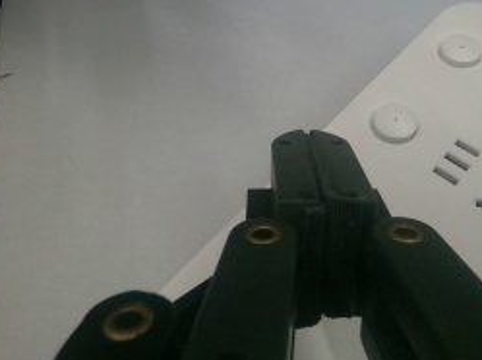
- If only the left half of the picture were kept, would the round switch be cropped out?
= yes
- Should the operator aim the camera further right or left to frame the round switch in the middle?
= right
